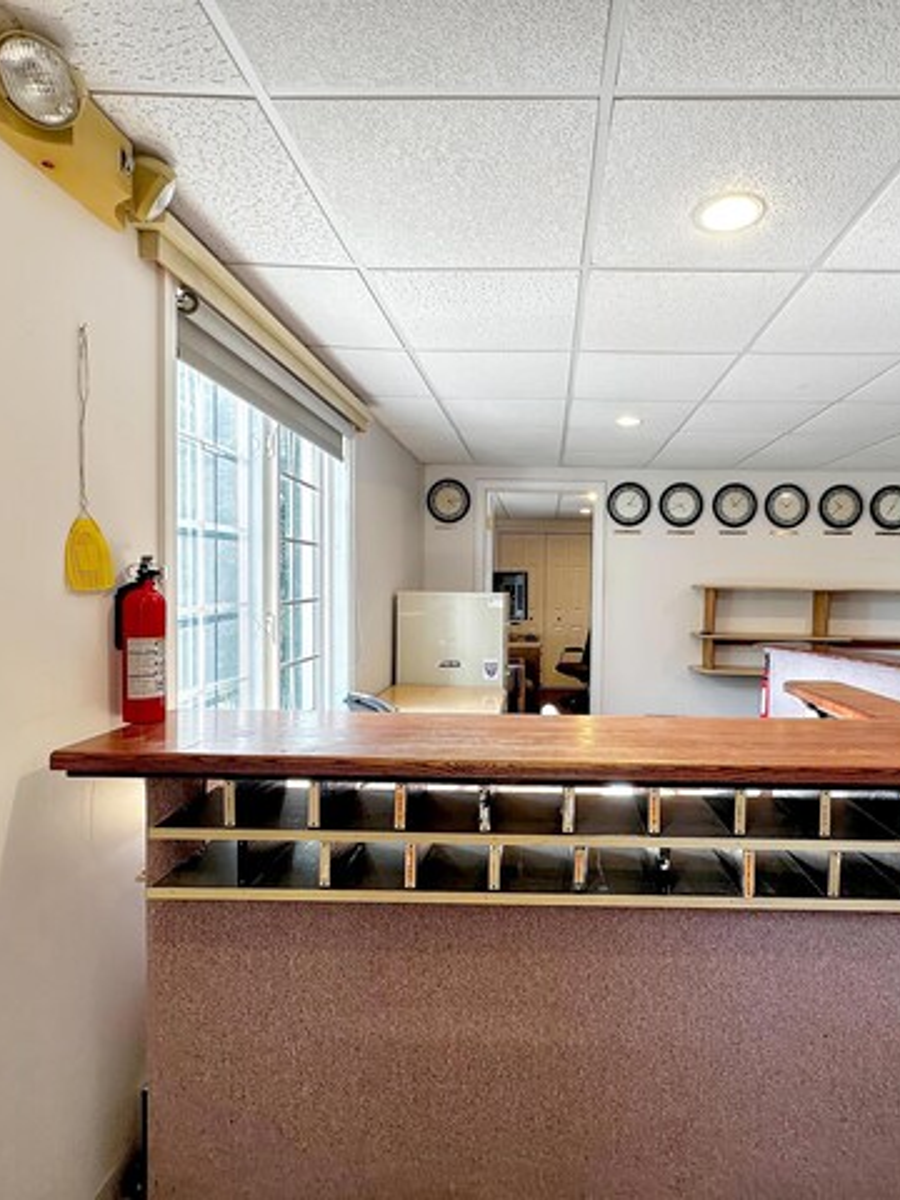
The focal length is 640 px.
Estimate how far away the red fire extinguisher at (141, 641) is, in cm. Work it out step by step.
Edge pixels: (144, 555), (144, 726)
True span ≈ 35.4 cm
Apparent span = 726 − 555 = 171 px
Distance from the camera = focal length × true span ÷ apparent span = 640 × 35.4 ÷ 171 = 132.5 cm
